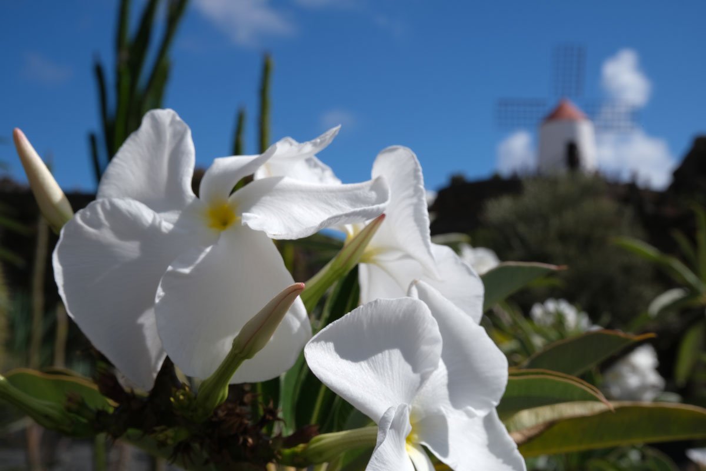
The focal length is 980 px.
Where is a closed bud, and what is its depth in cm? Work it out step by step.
Location: (43, 184)
Edges: (15, 128), (63, 225)
Apparent size = √((63 - 15)² + (225 - 128)²) = 108 px
Physical size ≈ 3.3 cm
Depth = focal length · physical size / apparent size = 980 · 3.3 / 108 = 29.9 cm
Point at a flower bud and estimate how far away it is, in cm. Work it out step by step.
Location: (243, 350)
Edges: (193, 416), (296, 283)
Apparent size = √((296 - 193)² + (416 - 283)²) = 168 px
Physical size ≈ 4.4 cm
Depth = focal length · physical size / apparent size = 980 · 4.4 / 168 = 25.7 cm
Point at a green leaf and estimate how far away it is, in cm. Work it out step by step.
Location: (582, 351)
Edges: (522, 367), (652, 334)
Apparent size = √((652 - 522)² + (367 - 334)²) = 134 px
Physical size ≈ 5.0 cm
Depth = focal length · physical size / apparent size = 980 · 5.0 / 134 = 36.6 cm
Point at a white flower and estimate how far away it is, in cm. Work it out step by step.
Location: (192, 254)
Edges: (65, 299), (384, 183)
Apparent size = √((384 - 65)² + (299 - 183)²) = 339 px
Physical size ≈ 9.4 cm
Depth = focal length · physical size / apparent size = 980 · 9.4 / 339 = 27.2 cm
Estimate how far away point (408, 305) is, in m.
0.26
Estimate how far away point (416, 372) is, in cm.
27.0
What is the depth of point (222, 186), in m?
0.29
